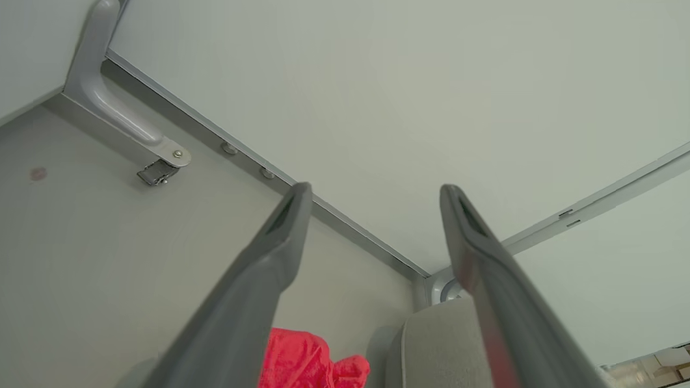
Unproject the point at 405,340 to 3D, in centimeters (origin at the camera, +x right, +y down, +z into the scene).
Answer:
(12.6, 30.2, 65.7)

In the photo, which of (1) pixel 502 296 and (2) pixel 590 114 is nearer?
(1) pixel 502 296

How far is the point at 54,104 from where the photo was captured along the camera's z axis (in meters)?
0.547

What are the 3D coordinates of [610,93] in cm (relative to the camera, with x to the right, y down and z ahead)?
(49.8, -18.8, 53.8)

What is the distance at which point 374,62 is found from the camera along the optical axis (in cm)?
55.4

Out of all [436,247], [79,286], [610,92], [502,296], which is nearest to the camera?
[502,296]

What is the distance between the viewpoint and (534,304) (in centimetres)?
6.3

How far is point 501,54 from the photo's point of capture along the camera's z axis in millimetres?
518

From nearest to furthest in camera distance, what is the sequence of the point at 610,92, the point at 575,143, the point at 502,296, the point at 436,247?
the point at 502,296
the point at 610,92
the point at 575,143
the point at 436,247

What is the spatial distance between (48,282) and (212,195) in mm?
295

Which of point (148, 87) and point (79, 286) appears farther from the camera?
point (148, 87)

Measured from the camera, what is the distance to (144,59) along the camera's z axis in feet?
1.941

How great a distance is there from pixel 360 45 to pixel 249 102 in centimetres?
24.9

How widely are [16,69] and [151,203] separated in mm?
272

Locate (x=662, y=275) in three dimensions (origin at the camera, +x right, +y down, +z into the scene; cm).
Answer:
(94.7, 24.7, 86.1)

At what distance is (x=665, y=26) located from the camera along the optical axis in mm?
447

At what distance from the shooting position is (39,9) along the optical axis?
1.082 ft

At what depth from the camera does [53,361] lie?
0.395 meters

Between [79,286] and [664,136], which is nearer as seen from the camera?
[79,286]

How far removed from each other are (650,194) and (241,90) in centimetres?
95.0

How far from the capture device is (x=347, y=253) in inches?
34.31

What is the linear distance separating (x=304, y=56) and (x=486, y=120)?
37.3 centimetres

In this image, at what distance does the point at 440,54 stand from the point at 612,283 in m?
0.908
